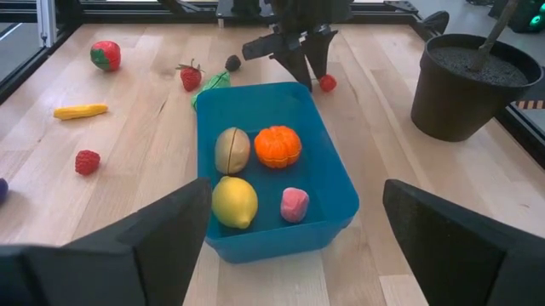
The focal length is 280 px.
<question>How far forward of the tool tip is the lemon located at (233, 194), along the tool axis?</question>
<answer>It's 126 millimetres.</answer>
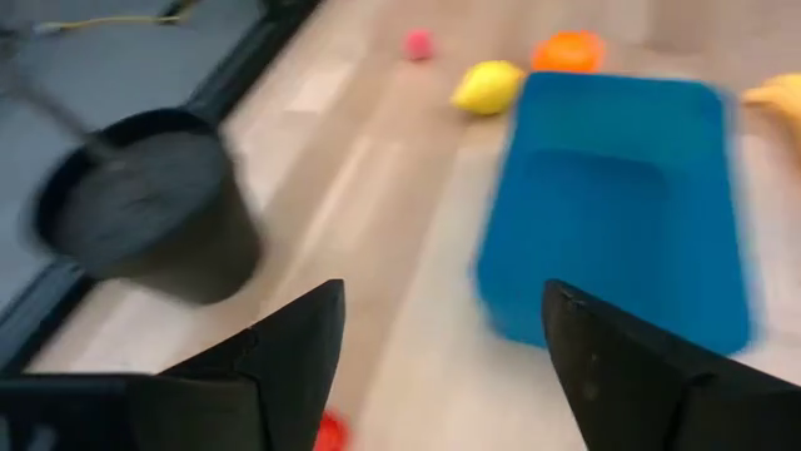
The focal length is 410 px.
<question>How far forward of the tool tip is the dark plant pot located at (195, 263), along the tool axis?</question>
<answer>It's 125 millimetres.</answer>
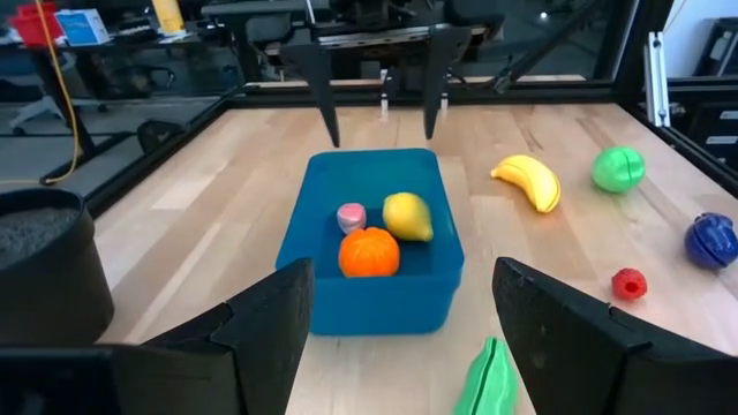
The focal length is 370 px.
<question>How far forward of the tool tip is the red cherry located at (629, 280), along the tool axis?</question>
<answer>It's 153 millimetres.</answer>
